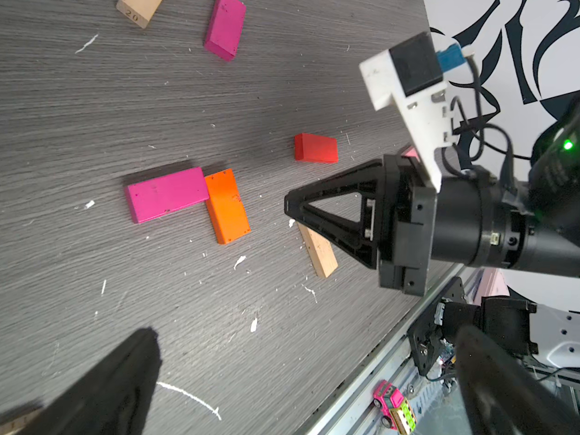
**Question:** How far forward must the end effector still travel before its fingertips draw level with the orange block at (x=225, y=207)? Answer in mm. Return JSON.
**Answer:** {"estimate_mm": 175}

**Question:** In gripper-forward terms, how far away is the red block at (x=314, y=147) from the tips? Answer in mm. Return JSON.
**Answer:** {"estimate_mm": 282}

**Question:** how far left-right is the red block at (x=314, y=147) relative to the hand
Answer in mm. Return JSON. Count right as positive.
**Answer:** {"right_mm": 18}

